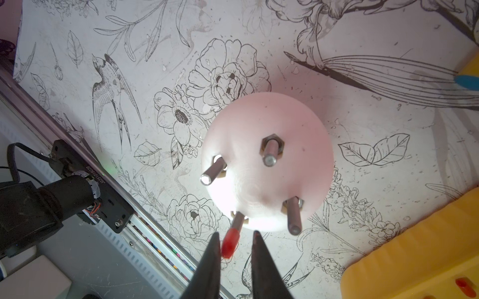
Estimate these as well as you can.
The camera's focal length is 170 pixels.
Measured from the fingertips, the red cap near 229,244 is 0.4 centimetres away.
